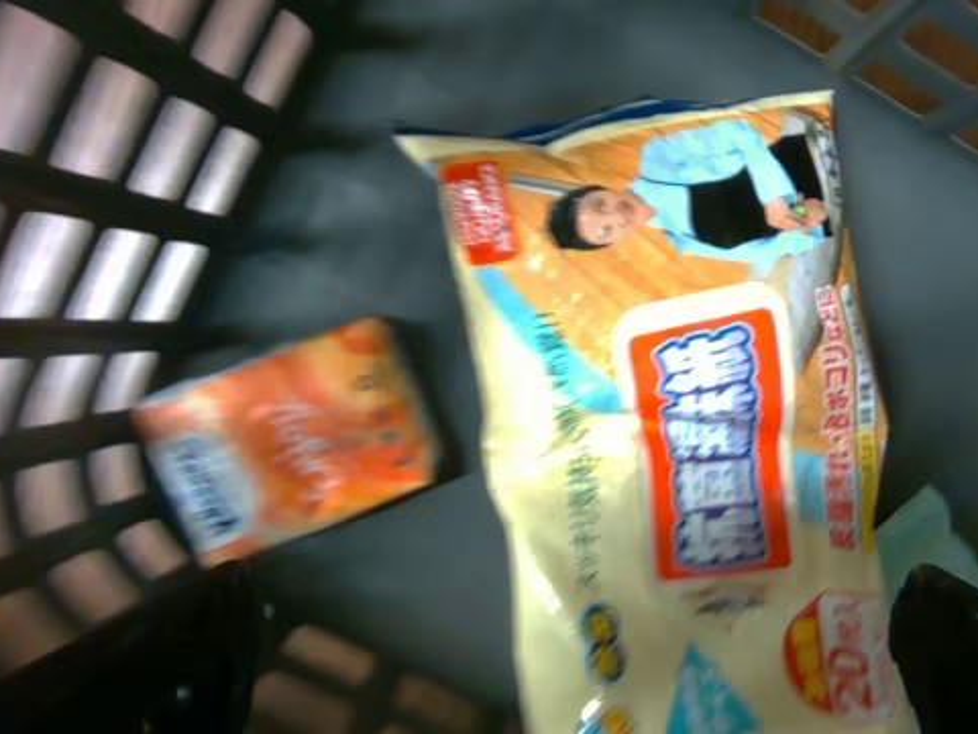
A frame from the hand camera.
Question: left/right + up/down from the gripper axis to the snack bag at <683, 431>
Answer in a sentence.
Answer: You'd move 3.2 cm to the right and 2.6 cm down.

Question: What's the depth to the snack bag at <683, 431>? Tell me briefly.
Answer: Around 18.7 cm.

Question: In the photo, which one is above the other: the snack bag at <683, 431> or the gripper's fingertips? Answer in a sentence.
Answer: In the photo, the snack bag at <683, 431> is above the gripper's fingertips.

